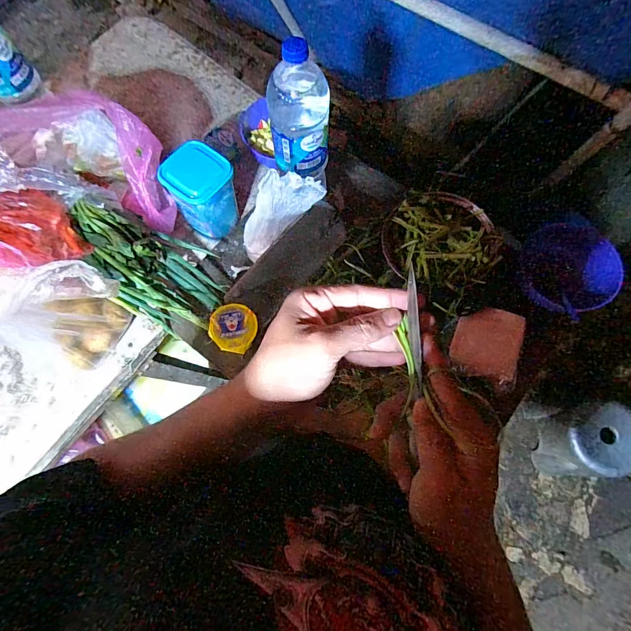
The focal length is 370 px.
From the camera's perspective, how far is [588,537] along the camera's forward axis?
1237mm

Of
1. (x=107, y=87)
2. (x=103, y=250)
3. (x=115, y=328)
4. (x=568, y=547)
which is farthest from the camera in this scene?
(x=568, y=547)

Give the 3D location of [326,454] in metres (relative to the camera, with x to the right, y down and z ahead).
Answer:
(0.009, 0.120, 0.318)

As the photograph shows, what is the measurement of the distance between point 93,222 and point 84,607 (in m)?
0.513

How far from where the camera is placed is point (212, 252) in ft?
2.303

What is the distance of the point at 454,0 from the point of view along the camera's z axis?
89.4 cm

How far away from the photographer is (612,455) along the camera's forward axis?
1136mm

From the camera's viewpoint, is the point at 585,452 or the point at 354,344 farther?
the point at 585,452

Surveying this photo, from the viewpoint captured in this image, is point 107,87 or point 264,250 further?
point 107,87

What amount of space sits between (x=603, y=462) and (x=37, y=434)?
147.5cm

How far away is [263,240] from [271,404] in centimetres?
33.8

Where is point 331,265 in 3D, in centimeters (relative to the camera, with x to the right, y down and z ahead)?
(2.8, -8.9, 65.7)

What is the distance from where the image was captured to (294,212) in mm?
534

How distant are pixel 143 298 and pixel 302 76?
0.418 meters

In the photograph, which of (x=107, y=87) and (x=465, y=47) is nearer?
(x=107, y=87)

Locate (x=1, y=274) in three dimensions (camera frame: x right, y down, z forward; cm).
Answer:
(-37.7, -4.9, 43.9)

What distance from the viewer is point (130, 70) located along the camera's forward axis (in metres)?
0.809

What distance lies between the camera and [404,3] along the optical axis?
0.912 m

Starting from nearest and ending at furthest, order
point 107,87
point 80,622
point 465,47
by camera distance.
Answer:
point 80,622 < point 107,87 < point 465,47

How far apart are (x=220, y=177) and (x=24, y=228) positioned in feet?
0.950

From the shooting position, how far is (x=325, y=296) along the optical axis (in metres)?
0.271

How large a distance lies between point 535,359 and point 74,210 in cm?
144.6

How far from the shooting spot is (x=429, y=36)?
1091mm
